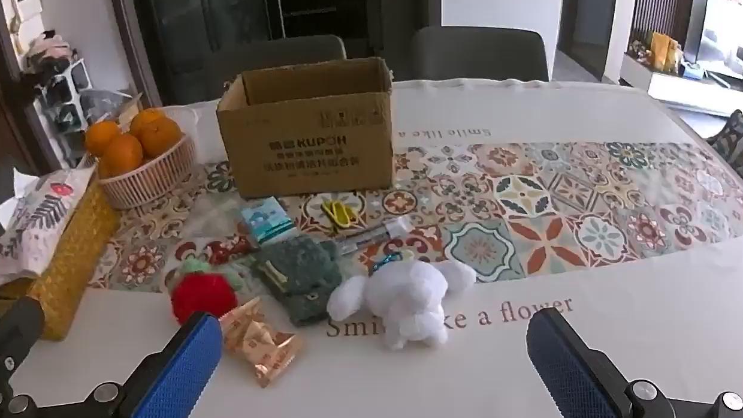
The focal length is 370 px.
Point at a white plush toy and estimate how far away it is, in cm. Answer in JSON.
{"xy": [405, 291], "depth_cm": 33.9}
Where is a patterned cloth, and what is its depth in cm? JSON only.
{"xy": [512, 210], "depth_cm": 49.2}
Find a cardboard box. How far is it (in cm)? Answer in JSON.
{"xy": [299, 129], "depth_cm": 46.5}
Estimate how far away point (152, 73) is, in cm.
165.6
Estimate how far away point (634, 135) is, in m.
0.64
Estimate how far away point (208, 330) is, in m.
0.10
